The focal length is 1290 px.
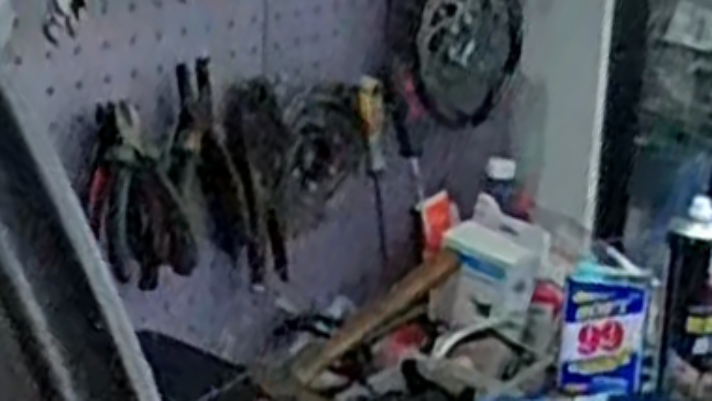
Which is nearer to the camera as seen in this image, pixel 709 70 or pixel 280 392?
pixel 280 392

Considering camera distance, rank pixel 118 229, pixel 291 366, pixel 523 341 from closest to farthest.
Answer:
pixel 118 229 → pixel 291 366 → pixel 523 341

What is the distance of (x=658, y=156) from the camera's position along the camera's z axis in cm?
157.5

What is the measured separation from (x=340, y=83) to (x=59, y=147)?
342 mm

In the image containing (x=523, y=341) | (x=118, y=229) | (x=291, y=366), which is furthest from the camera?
(x=523, y=341)

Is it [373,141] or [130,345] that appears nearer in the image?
[130,345]

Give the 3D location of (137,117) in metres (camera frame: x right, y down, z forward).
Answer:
(-0.191, -0.073, 1.149)

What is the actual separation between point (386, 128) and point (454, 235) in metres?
0.177

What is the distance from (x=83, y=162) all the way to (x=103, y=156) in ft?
0.060

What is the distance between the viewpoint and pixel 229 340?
1306 mm

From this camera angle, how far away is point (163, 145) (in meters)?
1.176

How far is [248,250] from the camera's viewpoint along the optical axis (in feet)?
4.253

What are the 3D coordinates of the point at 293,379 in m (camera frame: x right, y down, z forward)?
(-0.062, 0.178, 1.287)

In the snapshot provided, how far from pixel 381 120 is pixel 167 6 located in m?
0.323

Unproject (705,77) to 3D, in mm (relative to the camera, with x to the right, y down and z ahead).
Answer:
(401, -141, 1474)

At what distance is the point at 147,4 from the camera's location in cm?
112.3

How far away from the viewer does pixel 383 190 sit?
143.3 centimetres

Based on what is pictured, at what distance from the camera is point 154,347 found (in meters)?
1.196

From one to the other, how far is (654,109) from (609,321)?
0.282m

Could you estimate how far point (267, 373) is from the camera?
1.256 meters

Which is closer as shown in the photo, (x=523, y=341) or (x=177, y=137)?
(x=177, y=137)

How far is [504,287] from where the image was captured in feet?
4.880

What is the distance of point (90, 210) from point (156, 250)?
82 millimetres
